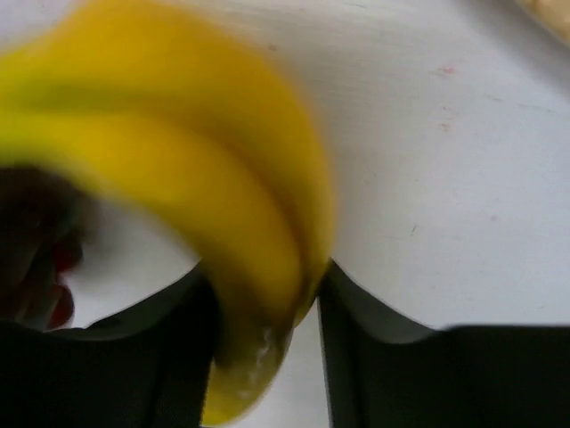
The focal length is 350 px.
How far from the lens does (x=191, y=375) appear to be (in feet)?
0.324

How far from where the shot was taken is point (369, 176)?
0.149 meters

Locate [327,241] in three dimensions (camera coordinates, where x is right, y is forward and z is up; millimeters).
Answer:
(20, 167, -10)

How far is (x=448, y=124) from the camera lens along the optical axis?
0.136 meters

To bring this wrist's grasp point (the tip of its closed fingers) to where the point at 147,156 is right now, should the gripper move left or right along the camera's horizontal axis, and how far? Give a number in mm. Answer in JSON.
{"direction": "left", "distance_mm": 36}

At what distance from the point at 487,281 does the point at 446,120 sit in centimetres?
9.9

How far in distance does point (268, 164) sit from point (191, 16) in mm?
55

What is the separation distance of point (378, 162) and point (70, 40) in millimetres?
119

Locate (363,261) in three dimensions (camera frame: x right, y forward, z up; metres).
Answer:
(0.040, 0.178, -0.022)

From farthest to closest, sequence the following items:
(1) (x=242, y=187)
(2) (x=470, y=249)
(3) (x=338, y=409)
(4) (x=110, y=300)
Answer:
1. (4) (x=110, y=300)
2. (2) (x=470, y=249)
3. (1) (x=242, y=187)
4. (3) (x=338, y=409)

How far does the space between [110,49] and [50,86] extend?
23 mm

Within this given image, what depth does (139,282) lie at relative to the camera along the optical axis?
0.620ft

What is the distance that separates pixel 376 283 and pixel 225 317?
0.095 metres

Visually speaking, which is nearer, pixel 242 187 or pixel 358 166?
pixel 242 187

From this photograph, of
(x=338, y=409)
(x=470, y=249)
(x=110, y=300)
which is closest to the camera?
(x=338, y=409)

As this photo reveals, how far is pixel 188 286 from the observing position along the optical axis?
10.2cm

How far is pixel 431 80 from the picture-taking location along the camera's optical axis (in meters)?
0.126

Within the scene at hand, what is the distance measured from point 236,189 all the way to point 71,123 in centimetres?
5.6

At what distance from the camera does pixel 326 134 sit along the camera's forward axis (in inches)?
5.45

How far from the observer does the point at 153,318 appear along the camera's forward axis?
7.8 centimetres

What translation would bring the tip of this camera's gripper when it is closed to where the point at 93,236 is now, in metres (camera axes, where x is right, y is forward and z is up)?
(-0.088, 0.021, 0.008)

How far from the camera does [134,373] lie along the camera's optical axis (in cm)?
6.1

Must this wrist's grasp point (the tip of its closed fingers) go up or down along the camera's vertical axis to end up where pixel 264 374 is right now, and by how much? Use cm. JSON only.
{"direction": "down", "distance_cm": 4.4}

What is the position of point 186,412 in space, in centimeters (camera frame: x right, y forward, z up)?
(-2.7, 9.4, -5.3)

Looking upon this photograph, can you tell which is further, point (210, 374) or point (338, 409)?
point (210, 374)

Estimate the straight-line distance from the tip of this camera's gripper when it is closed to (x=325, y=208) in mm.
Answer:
33
